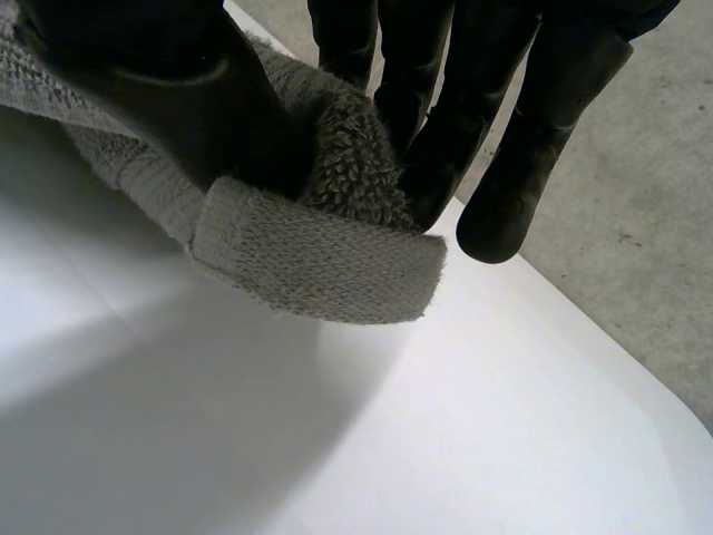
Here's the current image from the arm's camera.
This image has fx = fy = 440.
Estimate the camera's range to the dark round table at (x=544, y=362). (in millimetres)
Not in frame

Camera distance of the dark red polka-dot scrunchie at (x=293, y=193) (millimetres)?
Not in view

Any table in view? (yes/no)
Yes

